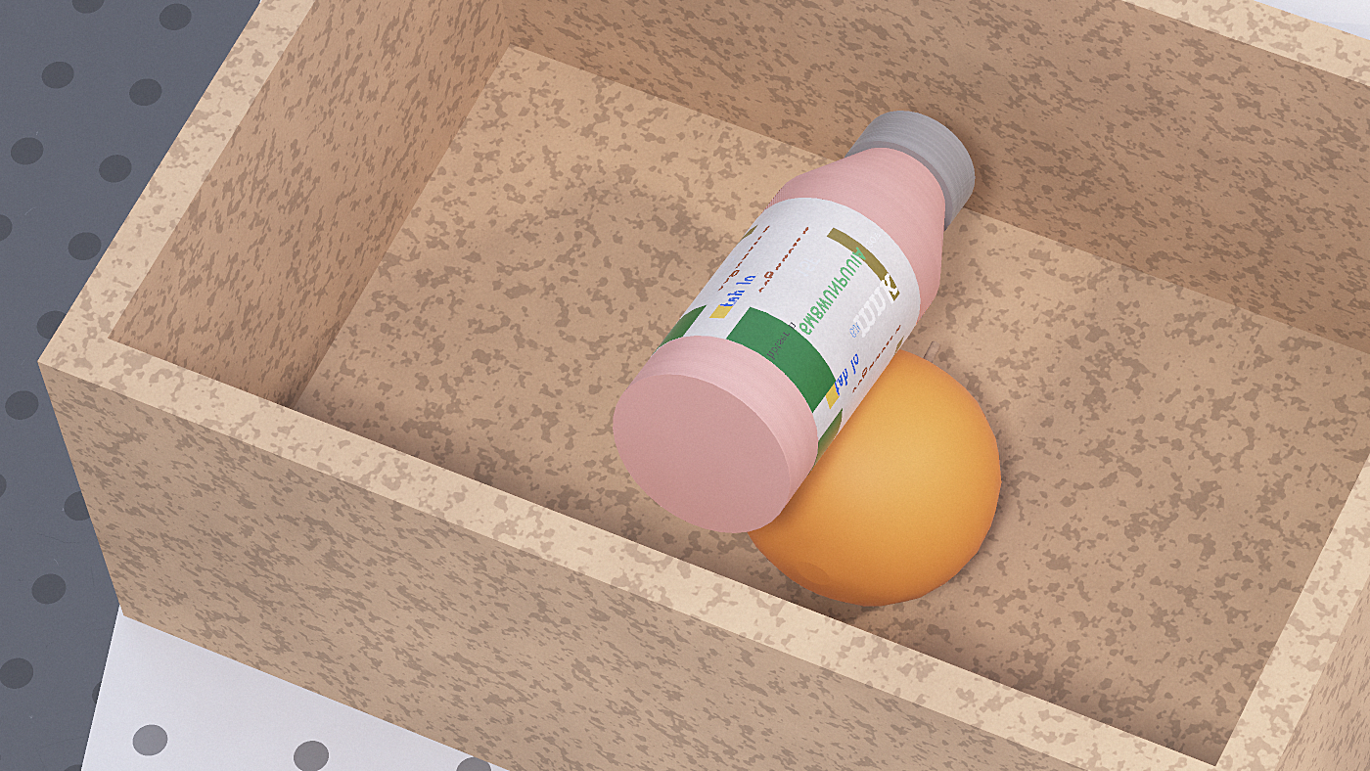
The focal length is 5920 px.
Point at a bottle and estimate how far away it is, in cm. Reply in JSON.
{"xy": [795, 328], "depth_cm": 134.8}
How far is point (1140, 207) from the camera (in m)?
1.46
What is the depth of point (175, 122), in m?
2.64
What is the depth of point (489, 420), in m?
1.48
